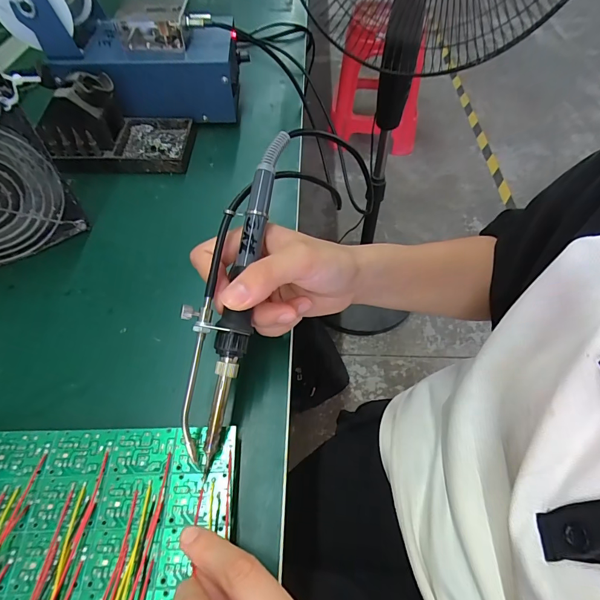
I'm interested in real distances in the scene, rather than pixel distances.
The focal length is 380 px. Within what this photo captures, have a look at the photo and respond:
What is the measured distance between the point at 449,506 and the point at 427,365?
828mm

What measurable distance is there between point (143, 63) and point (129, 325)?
0.270 m

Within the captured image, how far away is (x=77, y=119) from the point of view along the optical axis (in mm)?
343

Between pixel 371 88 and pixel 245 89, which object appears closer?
pixel 245 89

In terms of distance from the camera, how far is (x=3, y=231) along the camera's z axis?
0.950 feet

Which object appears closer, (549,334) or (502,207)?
(549,334)

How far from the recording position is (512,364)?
262 millimetres

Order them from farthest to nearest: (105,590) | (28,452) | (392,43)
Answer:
1. (392,43)
2. (28,452)
3. (105,590)

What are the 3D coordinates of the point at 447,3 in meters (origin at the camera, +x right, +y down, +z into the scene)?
(0.206, -0.413, 0.524)

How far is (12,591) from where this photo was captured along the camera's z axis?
0.179m

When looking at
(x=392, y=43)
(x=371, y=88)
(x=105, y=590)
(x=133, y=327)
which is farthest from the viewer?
(x=371, y=88)

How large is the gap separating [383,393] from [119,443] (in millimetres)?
911

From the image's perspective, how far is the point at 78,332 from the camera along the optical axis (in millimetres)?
275

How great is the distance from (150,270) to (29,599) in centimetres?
21.6

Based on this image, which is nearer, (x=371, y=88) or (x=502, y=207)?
(x=502, y=207)

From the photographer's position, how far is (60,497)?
0.664 feet

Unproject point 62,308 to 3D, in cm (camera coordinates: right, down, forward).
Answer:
(-18.2, 0.7, 28.7)

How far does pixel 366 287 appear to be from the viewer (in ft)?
0.919

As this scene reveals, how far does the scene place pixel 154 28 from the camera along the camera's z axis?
397 mm

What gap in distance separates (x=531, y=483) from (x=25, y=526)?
0.270m

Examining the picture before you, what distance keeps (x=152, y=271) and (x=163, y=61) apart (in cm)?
22.1

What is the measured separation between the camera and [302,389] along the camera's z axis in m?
0.969

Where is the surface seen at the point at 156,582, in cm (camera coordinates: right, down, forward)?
(-7.0, 13.8, 18.3)
